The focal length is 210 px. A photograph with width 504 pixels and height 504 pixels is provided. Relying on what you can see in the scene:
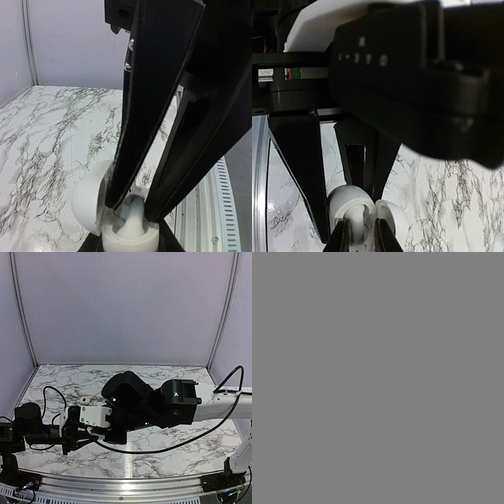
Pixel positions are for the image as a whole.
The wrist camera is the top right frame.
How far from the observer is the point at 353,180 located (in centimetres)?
13.1

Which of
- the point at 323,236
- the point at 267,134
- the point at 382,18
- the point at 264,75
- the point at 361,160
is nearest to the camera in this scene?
the point at 382,18

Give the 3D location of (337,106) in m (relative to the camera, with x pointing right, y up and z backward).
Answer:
(-0.018, 0.009, -0.091)

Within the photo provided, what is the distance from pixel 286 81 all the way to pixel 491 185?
1.861ft

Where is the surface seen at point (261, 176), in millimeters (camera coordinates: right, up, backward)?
(-173, -78, -268)

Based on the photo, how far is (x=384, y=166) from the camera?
0.110 meters

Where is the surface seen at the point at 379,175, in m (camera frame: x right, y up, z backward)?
(0.001, -0.027, -0.110)

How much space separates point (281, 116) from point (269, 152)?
0.811ft

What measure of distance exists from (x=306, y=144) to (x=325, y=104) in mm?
19

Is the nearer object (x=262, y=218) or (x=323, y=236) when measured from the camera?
(x=323, y=236)

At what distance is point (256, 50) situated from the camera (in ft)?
1.026

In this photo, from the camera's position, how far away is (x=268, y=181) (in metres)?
0.270

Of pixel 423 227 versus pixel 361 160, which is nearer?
pixel 361 160

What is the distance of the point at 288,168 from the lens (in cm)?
8.8

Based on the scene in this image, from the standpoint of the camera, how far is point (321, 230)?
9.9 cm

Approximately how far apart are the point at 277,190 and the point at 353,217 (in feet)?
0.759

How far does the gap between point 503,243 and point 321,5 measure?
673mm

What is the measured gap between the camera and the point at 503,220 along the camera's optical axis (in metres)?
0.479

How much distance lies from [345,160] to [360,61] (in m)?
0.107

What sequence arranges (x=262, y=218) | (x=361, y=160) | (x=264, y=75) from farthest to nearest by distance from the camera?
(x=262, y=218) > (x=361, y=160) > (x=264, y=75)

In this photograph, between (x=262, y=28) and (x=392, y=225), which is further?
(x=262, y=28)

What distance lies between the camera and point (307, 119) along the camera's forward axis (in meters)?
0.081

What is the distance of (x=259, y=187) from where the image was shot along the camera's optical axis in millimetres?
262
